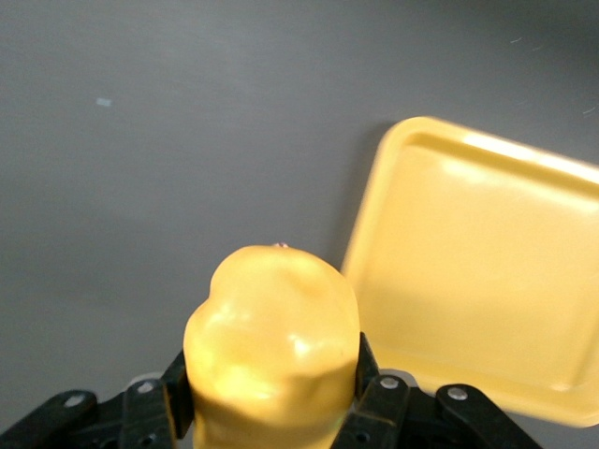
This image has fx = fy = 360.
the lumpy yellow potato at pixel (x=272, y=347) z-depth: 4.8 in
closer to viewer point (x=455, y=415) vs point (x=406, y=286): point (x=455, y=415)
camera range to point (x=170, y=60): 13.6 in
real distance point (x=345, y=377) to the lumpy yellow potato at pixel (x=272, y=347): 1.2 in
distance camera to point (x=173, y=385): 4.7 in
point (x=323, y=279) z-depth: 5.6 in
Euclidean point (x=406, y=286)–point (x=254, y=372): 11.6 in
